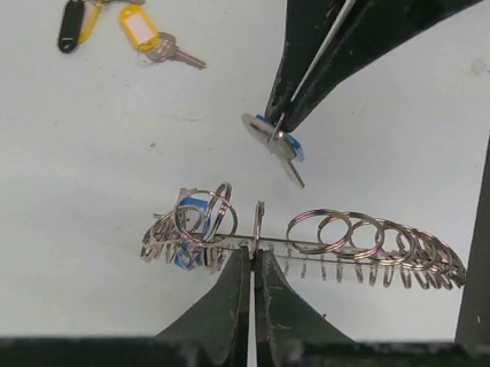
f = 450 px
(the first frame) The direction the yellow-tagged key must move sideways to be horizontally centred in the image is right.
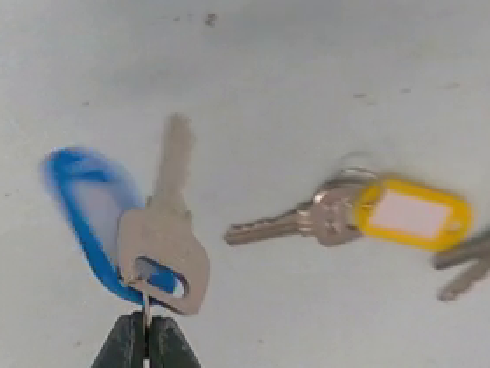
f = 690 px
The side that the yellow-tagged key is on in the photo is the right.
